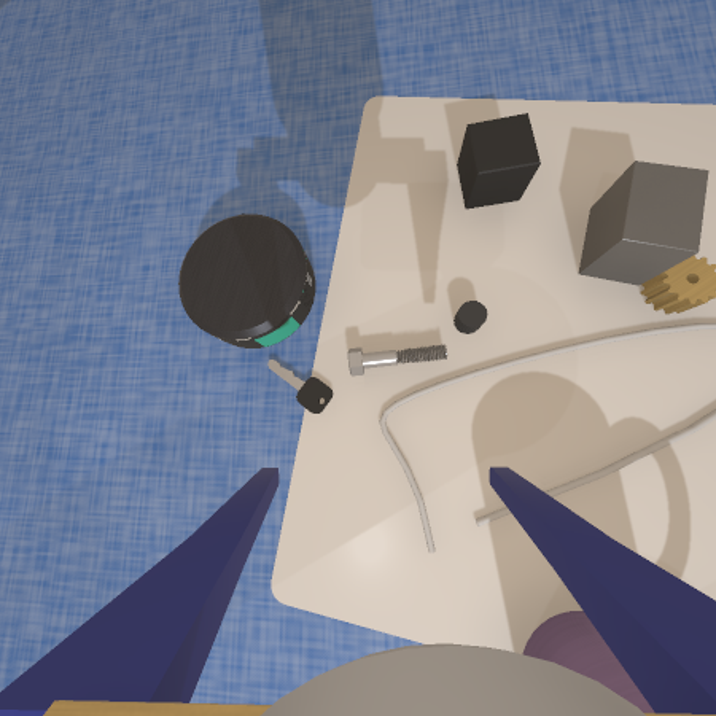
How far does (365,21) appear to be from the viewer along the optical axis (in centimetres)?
28.0

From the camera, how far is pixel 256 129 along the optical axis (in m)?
0.27

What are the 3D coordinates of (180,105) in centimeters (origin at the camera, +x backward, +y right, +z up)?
(-28.2, -15.2, 21.6)

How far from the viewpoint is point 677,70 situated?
24.6 centimetres

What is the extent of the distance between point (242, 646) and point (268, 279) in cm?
21.9

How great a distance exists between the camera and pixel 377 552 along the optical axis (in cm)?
20.5

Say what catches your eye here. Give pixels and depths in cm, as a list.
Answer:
- block (645, 223): 18.3 cm
- key (304, 389): 22.3 cm
- bolt (392, 357): 21.2 cm
- gear (683, 287): 20.0 cm
- cap (470, 317): 20.9 cm
- can (247, 282): 20.7 cm

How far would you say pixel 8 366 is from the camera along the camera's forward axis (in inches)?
9.86

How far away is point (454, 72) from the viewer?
0.26 m

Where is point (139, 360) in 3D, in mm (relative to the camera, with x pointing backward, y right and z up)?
(-242, -160, -1)

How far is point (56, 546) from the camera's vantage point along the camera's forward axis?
22.2cm

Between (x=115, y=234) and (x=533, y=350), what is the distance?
0.32 metres

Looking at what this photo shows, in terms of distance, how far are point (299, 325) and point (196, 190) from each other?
147 mm

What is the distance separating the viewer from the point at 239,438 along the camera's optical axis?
22.5 cm

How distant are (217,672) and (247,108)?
397mm
